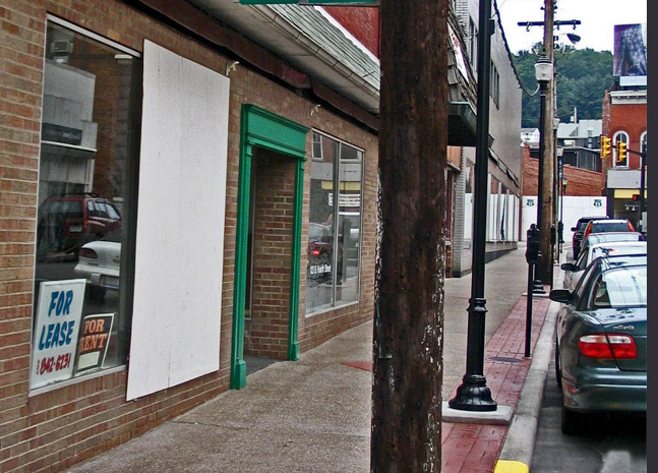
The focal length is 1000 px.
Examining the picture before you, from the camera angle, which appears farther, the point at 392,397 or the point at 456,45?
the point at 456,45

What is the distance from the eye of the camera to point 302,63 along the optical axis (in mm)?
10924

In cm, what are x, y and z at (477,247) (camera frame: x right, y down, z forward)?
(133, 10, 909)

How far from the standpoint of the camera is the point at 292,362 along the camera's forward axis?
11452 mm

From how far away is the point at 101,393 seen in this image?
718 cm

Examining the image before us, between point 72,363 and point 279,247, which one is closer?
point 72,363

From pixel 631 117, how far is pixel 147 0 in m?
57.2

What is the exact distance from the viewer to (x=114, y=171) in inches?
286

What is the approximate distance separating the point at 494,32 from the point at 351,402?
26849mm

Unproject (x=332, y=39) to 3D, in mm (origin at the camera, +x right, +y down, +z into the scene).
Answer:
(36, -2258, 11379)

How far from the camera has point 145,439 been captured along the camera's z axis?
25.3ft

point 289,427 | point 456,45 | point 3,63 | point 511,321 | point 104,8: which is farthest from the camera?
point 456,45

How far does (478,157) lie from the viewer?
8.92 meters

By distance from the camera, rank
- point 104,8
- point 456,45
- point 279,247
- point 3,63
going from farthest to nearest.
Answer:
1. point 456,45
2. point 279,247
3. point 104,8
4. point 3,63

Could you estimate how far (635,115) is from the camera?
6080 centimetres

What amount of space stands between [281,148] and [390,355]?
622 centimetres

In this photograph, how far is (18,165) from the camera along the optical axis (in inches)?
238

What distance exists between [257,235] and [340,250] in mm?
2625

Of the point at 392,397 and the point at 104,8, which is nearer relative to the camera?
the point at 392,397

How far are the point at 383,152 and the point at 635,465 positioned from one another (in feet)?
13.5

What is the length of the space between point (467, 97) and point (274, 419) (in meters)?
16.0

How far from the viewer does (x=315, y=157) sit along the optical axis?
12.5 m

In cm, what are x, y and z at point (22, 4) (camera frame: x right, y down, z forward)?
(-189, -144, 603)
